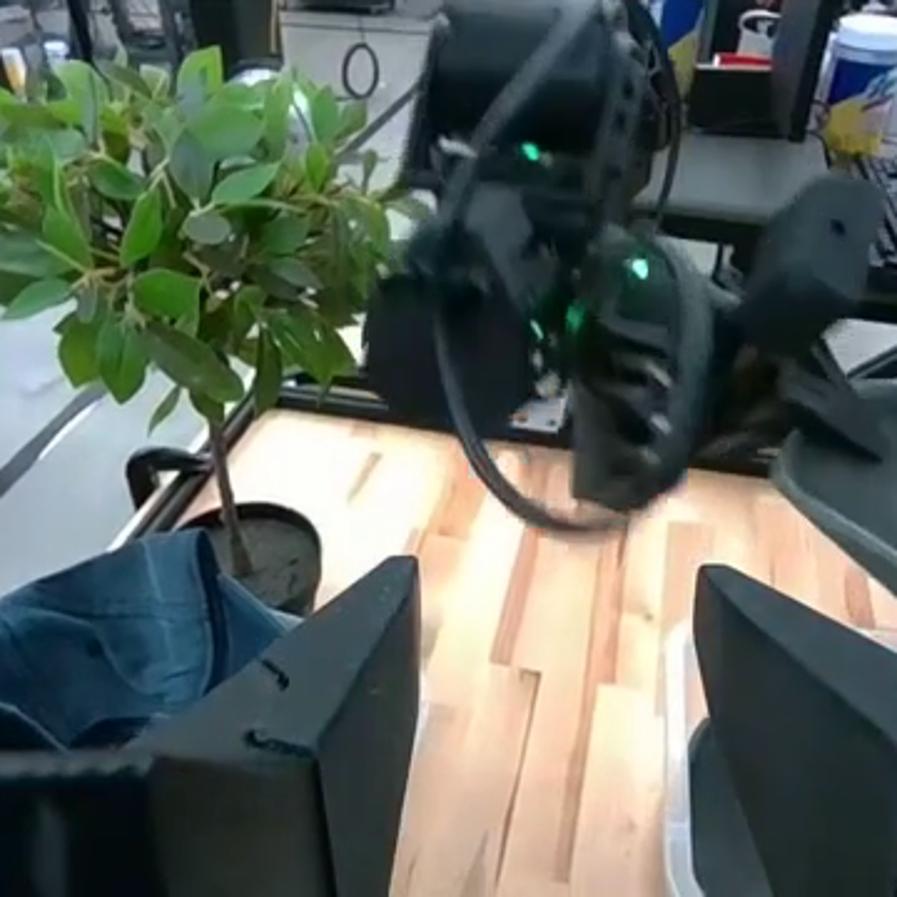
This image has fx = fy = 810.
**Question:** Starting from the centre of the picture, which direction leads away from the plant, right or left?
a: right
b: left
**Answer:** a

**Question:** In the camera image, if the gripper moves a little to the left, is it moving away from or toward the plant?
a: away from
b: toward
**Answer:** b

